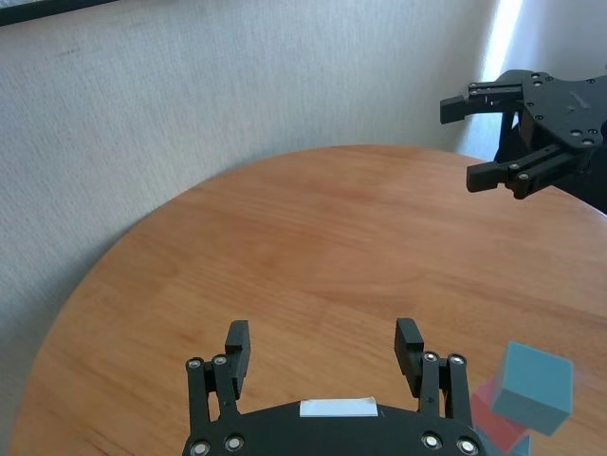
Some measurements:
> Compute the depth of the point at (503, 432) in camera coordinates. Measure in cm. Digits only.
21.1
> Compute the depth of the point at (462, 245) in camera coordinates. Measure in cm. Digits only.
39.0
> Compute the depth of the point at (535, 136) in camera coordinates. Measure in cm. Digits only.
25.1
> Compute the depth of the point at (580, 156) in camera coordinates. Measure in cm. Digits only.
22.6
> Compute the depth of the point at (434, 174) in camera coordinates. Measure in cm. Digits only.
49.1
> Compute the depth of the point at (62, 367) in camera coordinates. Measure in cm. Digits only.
32.9
